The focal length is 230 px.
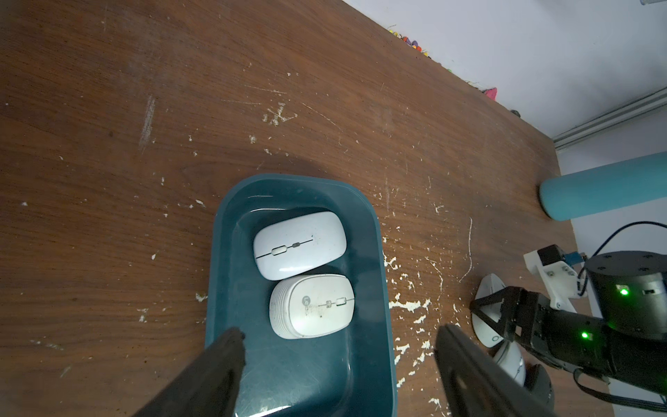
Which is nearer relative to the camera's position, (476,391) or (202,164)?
(476,391)

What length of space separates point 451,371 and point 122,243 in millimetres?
266

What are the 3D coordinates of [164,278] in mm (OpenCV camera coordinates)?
(-159, 63, 217)

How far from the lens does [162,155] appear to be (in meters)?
0.240

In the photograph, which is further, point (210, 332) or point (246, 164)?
point (246, 164)

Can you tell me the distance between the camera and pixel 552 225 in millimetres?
565

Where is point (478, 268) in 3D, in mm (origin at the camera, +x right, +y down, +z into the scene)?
(251, 102, 410)

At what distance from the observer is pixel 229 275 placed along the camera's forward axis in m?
0.234

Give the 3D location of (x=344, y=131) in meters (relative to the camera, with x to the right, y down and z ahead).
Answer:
(0.014, -0.105, 0.353)

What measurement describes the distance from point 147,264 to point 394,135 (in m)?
0.366

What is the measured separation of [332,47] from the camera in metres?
0.385

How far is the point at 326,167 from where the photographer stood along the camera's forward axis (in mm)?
323

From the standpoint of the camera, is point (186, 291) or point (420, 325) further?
point (420, 325)

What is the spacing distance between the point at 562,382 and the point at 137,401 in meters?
0.656

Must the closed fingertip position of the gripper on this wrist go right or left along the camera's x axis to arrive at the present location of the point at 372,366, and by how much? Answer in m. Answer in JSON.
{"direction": "right", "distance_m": 0.039}

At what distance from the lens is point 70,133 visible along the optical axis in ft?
0.696

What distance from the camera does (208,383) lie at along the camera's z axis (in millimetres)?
71

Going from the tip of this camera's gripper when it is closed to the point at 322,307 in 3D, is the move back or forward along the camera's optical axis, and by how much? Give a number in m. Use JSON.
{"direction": "forward", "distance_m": 0.146}

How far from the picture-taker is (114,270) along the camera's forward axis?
0.203 m

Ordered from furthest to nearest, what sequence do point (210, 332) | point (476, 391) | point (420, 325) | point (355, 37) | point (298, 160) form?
1. point (355, 37)
2. point (420, 325)
3. point (298, 160)
4. point (210, 332)
5. point (476, 391)

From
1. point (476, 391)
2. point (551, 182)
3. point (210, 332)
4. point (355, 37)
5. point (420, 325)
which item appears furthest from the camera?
point (551, 182)

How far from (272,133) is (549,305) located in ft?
1.335

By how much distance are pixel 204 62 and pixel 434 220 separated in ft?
1.270

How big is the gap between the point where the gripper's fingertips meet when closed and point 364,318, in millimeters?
184

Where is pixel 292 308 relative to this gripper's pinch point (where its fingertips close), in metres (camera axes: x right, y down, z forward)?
(-0.042, 0.043, 0.132)

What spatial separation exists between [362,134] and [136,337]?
343 millimetres

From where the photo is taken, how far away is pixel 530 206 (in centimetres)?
54.0
